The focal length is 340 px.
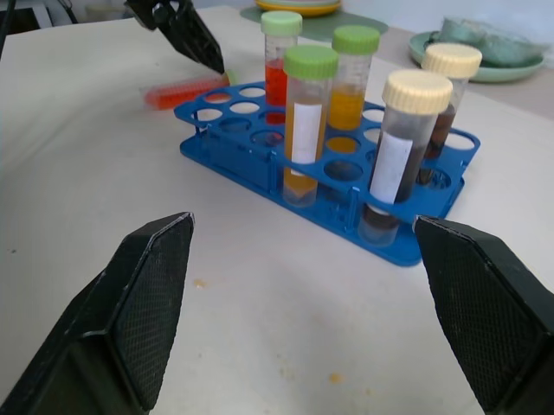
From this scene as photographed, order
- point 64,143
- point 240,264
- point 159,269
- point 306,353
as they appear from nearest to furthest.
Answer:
point 159,269 → point 306,353 → point 240,264 → point 64,143

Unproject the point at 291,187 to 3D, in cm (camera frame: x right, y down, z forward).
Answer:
(1.4, -1.7, 26.9)

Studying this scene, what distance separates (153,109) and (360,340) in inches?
13.71

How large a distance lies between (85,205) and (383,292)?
0.245 metres

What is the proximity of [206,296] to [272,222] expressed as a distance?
0.275 ft

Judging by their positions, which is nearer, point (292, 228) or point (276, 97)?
point (292, 228)

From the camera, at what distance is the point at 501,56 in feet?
1.620

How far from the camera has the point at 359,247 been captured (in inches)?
10.13

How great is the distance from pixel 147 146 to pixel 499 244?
34.0 cm

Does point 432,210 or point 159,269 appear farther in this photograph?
point 432,210

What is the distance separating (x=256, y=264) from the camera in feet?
0.796

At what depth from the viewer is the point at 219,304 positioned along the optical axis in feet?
0.710

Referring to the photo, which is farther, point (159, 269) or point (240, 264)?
point (240, 264)

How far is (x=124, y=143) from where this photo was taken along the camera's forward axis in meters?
0.358

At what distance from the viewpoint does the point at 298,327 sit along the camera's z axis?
0.676 feet

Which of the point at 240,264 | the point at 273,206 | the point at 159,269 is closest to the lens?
the point at 159,269

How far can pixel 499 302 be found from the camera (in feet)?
0.212

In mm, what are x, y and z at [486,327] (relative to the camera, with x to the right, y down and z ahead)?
(43, 24, 68)

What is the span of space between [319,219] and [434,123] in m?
0.112

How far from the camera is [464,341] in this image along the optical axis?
7.5 cm

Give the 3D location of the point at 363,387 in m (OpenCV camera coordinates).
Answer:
(0.047, 0.095, 0.180)

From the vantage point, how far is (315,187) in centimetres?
26.8

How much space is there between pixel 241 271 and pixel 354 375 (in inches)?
3.78
